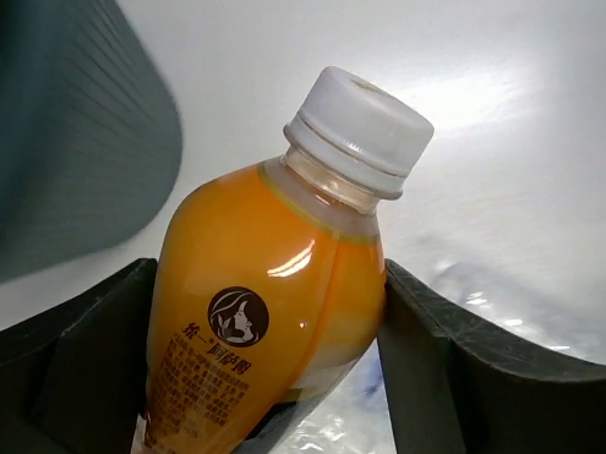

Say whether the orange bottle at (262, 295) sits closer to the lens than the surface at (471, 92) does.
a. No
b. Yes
b

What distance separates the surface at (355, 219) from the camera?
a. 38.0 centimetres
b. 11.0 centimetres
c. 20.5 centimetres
b

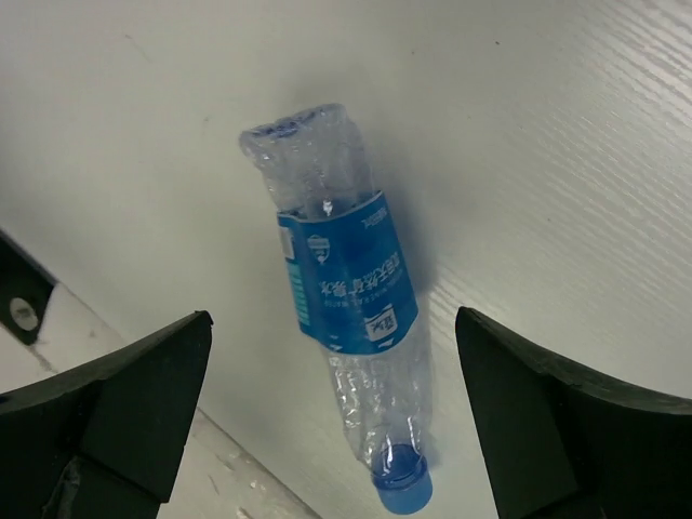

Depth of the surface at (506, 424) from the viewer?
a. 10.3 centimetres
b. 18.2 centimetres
a

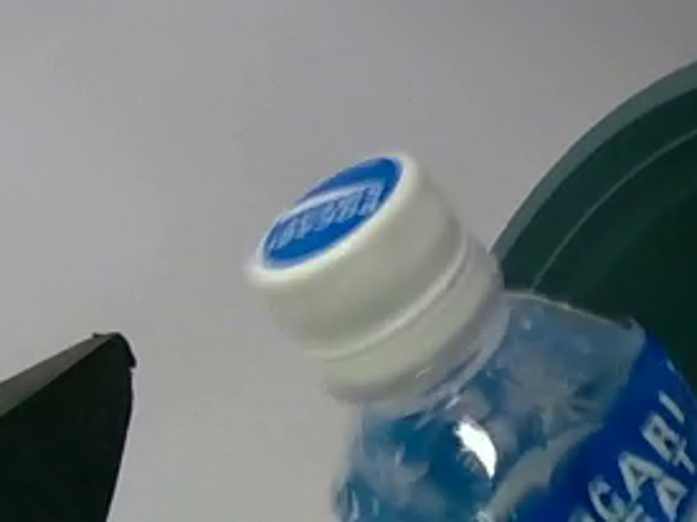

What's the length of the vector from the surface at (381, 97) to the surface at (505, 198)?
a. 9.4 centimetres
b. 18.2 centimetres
a

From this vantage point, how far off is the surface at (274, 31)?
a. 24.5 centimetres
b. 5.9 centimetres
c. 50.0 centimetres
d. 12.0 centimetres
c

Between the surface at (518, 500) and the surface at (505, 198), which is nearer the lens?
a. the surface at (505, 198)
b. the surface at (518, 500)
b

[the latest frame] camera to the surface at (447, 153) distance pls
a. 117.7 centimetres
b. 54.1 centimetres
b

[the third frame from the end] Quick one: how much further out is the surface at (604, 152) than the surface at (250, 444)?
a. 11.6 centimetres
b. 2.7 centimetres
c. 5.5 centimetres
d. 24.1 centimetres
d

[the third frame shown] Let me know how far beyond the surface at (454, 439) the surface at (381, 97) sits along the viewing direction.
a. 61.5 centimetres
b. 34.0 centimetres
b

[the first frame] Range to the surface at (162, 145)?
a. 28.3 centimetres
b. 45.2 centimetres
a

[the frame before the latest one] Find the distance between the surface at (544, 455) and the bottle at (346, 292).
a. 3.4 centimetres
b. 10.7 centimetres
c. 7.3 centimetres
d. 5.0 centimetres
b

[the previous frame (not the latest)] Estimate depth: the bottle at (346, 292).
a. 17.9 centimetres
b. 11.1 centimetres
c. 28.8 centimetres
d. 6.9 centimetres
a

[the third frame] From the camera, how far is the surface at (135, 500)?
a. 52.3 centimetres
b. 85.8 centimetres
a

